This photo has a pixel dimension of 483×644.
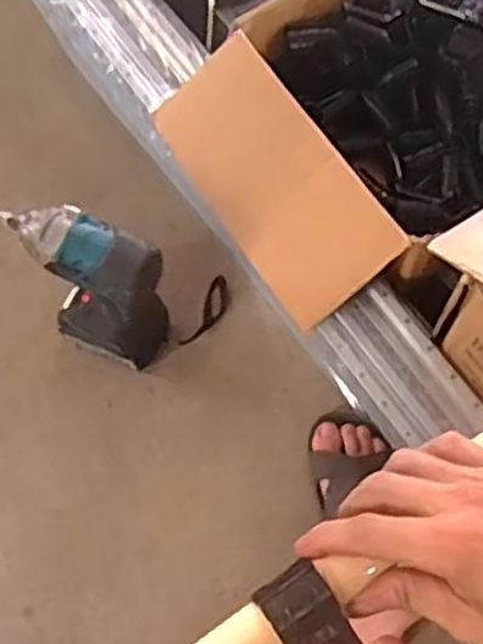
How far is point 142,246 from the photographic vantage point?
77.4 cm

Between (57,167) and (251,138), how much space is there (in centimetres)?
32.9

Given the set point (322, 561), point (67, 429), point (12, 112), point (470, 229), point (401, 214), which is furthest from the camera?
point (12, 112)

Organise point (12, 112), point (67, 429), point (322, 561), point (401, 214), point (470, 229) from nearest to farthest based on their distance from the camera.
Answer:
point (322, 561) → point (470, 229) → point (401, 214) → point (67, 429) → point (12, 112)

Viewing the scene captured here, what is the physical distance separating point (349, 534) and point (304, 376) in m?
0.587

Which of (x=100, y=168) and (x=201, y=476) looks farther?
(x=100, y=168)

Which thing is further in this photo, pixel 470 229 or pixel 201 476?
pixel 201 476

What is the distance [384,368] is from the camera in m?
0.819

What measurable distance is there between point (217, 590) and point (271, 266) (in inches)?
13.52

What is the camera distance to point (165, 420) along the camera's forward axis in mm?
975

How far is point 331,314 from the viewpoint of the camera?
815 millimetres

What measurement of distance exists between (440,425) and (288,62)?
41.9cm

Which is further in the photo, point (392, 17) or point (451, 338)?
point (392, 17)

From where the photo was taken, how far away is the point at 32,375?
1002 mm

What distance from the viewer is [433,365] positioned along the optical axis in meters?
0.813

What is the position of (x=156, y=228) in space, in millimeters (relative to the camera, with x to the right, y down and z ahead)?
(-100, -111, 1017)

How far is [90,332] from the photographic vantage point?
3.052 ft

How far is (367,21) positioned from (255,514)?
21.42 inches

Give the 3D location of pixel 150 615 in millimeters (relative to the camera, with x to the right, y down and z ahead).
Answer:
(-93, 303, 888)

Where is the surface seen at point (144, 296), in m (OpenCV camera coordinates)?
(-0.105, -0.027, 0.933)

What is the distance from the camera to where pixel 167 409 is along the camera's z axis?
977mm

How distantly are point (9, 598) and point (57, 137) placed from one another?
0.566m

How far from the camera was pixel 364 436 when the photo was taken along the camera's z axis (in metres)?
0.916
